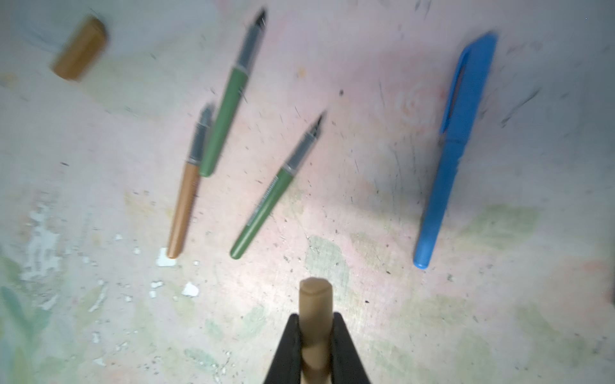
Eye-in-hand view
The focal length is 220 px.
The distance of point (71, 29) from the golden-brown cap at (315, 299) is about 29.0 centimetres.
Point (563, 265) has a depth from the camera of 13.5 centimetres.
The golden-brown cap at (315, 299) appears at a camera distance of 8.3 centimetres.
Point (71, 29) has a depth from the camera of 18.7 centimetres.
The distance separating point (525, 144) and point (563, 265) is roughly 7.5 centimetres.
